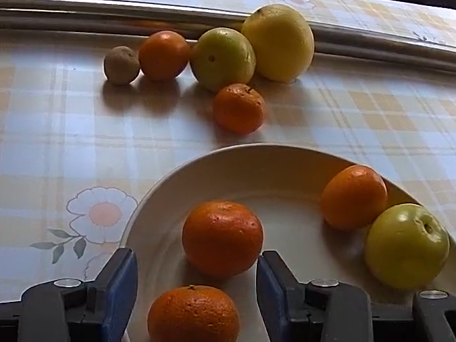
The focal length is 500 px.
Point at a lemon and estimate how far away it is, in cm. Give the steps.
Position in the image: (283, 41)
Opposite edges: (266, 5), (295, 78)
Apparent span = √((295 − 266)² + (78 − 5)²) = 79 px
Actual span ≈ 5.9 cm
Depth = focal length × actual span / apparent span = 500 × 5.9 / 79 = 37.3 cm
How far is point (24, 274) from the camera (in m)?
0.221
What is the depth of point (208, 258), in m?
0.223
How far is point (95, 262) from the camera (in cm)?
23.5
